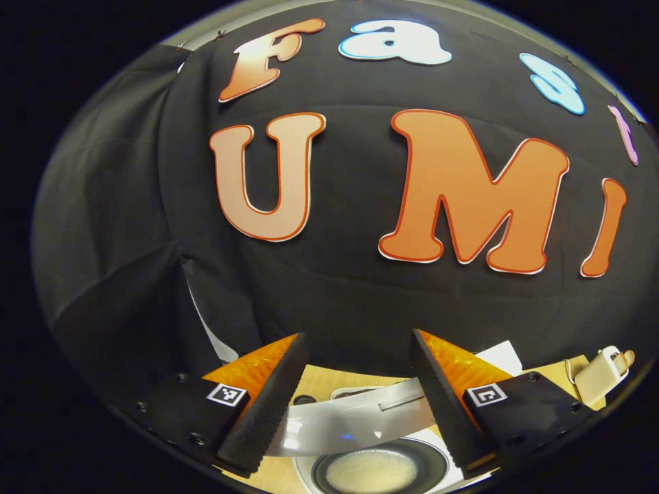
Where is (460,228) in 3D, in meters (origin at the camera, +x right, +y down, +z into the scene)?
(0.220, -0.036, 0.319)

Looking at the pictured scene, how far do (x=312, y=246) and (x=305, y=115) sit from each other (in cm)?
29.4

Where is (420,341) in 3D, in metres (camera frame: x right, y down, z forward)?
(0.058, 0.070, 0.121)

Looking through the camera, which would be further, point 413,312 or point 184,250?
point 184,250

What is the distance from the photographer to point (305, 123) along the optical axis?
340 mm

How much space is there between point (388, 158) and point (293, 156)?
17.6 centimetres

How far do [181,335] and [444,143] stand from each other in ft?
3.115

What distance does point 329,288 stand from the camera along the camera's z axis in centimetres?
47.4

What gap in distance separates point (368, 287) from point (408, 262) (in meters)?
0.105

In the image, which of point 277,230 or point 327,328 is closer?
point 277,230

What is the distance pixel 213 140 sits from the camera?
44.2 cm

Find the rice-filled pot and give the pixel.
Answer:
[370,473]

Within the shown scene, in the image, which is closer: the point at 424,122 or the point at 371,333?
the point at 424,122

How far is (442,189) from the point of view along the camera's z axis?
0.306m

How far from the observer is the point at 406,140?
299 mm

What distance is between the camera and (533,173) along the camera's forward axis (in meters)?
0.234

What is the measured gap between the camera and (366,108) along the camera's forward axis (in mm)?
298

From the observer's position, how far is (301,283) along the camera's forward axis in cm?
50.4
